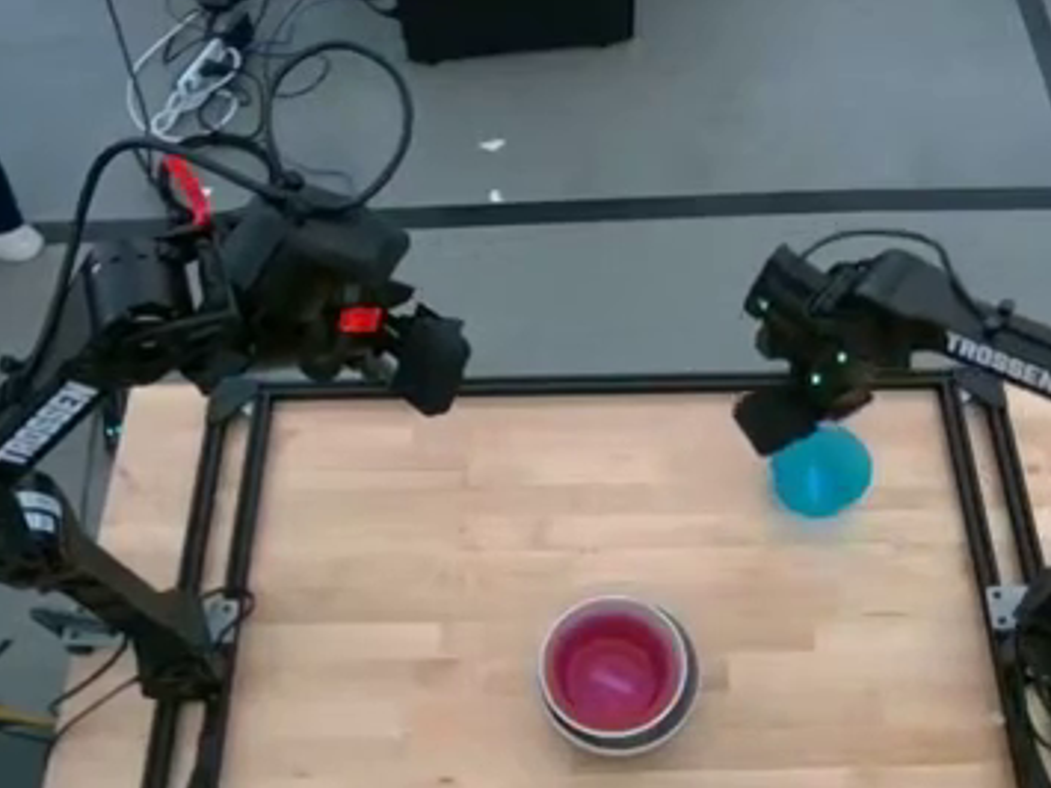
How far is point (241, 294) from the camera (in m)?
0.551
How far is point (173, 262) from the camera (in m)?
0.562
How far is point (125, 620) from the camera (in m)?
0.838
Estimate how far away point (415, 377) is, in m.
0.656
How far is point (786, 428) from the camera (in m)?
0.909
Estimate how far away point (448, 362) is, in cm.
64.3
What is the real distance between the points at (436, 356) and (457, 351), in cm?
1.5
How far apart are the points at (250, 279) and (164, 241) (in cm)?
6.3
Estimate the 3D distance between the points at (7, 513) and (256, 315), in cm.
24.1
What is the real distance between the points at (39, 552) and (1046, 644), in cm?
87.8
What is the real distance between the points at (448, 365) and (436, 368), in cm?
0.8
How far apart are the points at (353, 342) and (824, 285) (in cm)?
41.0
